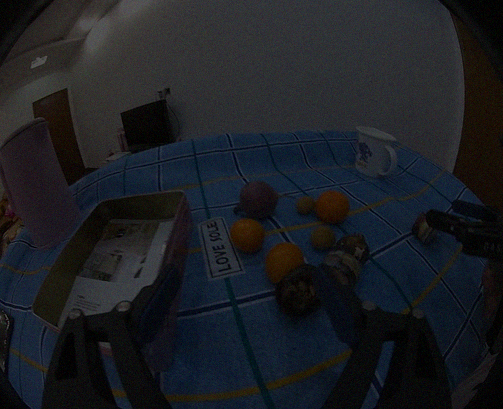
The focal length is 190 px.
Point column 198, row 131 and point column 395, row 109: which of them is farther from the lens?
Farther: point column 198, row 131
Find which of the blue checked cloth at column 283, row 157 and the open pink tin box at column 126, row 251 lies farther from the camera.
The blue checked cloth, by depth.
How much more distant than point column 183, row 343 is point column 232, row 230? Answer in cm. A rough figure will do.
8 centimetres behind.
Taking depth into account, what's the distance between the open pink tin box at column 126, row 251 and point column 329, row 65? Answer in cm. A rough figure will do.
They're about 140 centimetres apart.
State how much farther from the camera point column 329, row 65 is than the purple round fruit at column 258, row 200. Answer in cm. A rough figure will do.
Something like 65 centimetres.
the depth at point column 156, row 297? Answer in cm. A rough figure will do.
About 7 centimetres from the camera.
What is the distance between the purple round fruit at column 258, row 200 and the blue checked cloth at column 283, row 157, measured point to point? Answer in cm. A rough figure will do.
roughly 21 centimetres
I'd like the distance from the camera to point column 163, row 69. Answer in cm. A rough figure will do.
Roughly 131 centimetres from the viewpoint.
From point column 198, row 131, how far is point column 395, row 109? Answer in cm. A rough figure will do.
approx 160 centimetres
